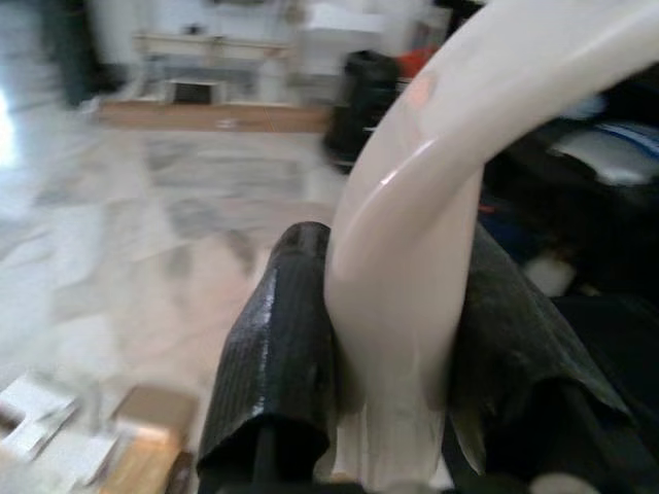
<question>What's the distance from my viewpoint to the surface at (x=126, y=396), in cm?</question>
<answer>Around 75.3 cm</answer>
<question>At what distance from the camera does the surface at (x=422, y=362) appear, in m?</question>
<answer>Around 0.065 m</answer>
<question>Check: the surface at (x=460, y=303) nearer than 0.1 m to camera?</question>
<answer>Yes</answer>
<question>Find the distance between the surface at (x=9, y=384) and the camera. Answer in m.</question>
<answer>Around 0.786 m</answer>
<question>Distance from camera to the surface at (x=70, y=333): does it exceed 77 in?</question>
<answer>No</answer>
